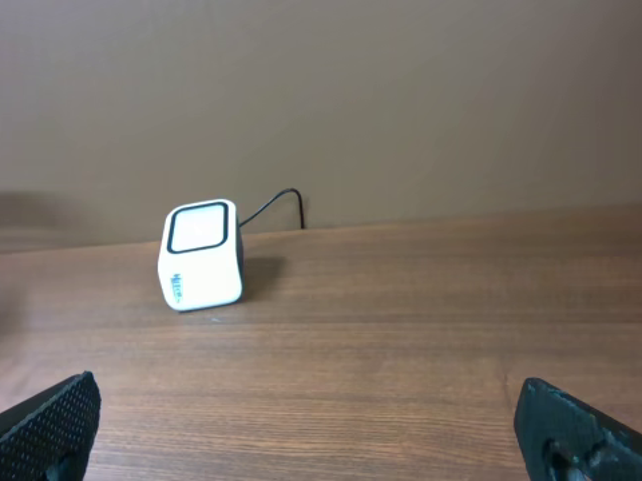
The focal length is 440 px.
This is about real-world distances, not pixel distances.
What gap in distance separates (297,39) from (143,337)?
1.279 ft

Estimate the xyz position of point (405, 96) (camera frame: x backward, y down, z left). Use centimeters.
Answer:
(-54.3, -17.9, -10.6)

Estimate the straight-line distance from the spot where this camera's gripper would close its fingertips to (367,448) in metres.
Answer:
0.232

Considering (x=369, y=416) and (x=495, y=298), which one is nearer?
(x=369, y=416)

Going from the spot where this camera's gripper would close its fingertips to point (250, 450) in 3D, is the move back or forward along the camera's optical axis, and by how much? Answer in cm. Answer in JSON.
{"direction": "forward", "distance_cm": 21.3}

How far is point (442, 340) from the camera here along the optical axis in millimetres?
386

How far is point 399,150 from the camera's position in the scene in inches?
22.66

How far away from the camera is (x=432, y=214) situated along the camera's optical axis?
614 millimetres

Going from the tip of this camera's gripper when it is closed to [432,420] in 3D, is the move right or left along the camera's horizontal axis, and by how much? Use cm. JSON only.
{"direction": "right", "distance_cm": 8.3}

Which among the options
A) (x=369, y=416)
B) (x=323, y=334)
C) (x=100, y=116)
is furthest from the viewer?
(x=100, y=116)

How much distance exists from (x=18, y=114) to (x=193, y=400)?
536 mm

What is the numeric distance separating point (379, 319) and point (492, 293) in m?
0.118

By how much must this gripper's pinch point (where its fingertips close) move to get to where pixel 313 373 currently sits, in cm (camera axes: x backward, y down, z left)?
(-27.6, 7.9, 0.3)

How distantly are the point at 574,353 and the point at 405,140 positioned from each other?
324 mm

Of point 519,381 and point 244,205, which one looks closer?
point 519,381

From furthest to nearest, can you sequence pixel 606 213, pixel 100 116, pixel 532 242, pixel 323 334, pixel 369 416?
pixel 100 116 → pixel 606 213 → pixel 532 242 → pixel 323 334 → pixel 369 416

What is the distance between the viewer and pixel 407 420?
31.4 cm

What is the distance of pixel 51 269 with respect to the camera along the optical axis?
0.655m

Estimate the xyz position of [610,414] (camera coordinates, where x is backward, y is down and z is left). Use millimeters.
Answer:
(-295, 117, -195)

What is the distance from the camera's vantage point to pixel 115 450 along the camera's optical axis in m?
0.324

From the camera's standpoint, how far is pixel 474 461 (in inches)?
10.95

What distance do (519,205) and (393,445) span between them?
1.349ft

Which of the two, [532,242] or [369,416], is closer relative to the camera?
[369,416]

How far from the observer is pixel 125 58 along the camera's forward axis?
56.3 cm

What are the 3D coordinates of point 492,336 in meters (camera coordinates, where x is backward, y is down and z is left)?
(-0.382, 0.083, -0.150)

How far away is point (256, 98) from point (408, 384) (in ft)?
1.328

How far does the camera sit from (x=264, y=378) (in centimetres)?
37.3
